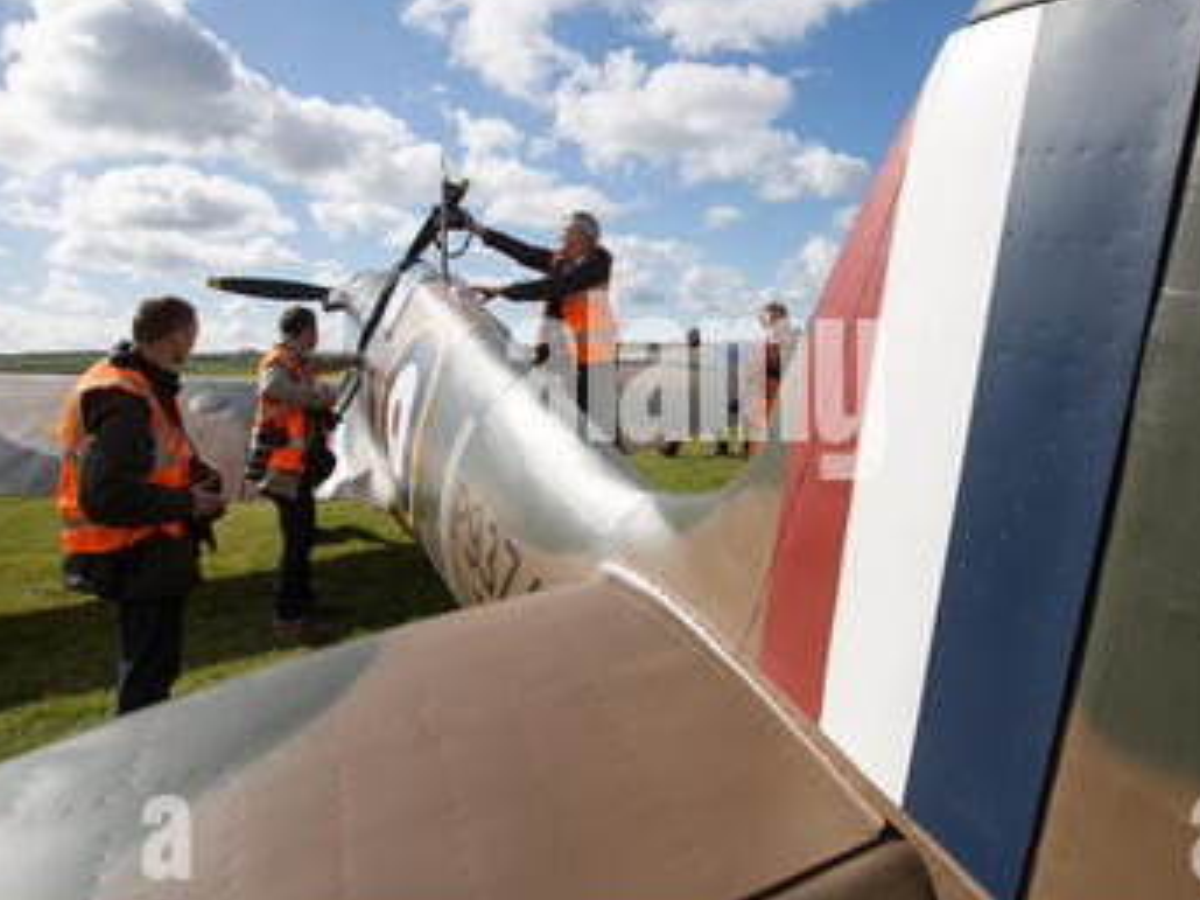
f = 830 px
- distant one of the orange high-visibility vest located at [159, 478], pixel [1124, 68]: the orange high-visibility vest located at [159, 478]
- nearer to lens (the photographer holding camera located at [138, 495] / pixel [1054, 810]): pixel [1054, 810]
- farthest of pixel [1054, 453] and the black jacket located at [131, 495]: the black jacket located at [131, 495]
